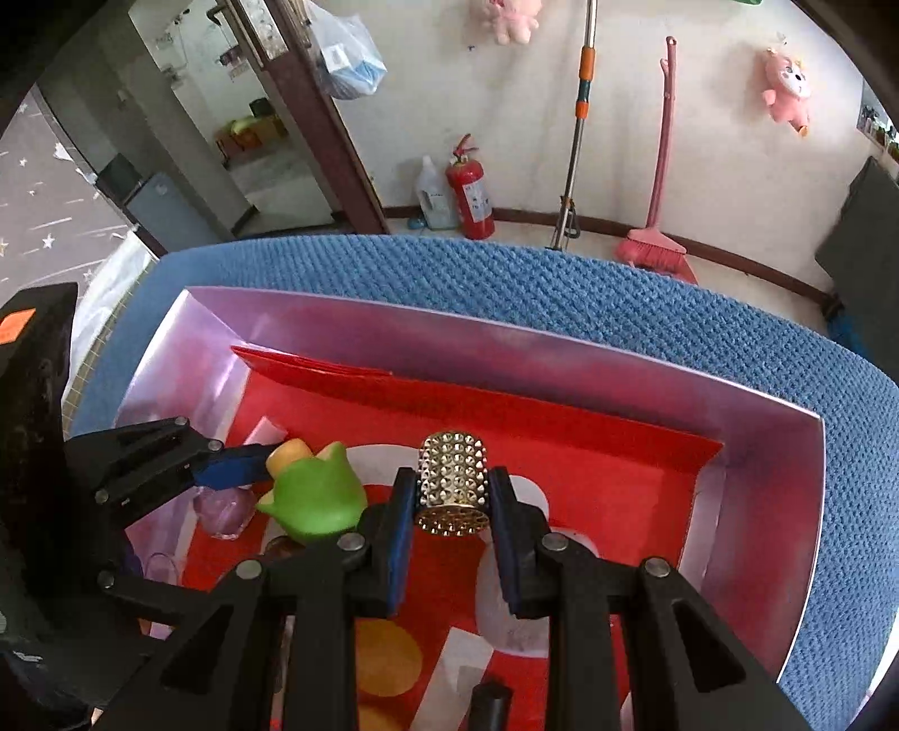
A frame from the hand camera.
Am I right that the gold studded cylinder at <450, 457> is wider than 1 cm?
[A] No
[B] Yes
B
how far away is the blue textured cloth at <594, 300> from the gold studded cylinder at <450, 457>
[A] 8 cm
[B] 18 cm
[C] 12 cm
C
Of the blue textured cloth at <594, 300> and the gold studded cylinder at <450, 457>, which sits deeper in the scene?
[A] the blue textured cloth
[B] the gold studded cylinder
A
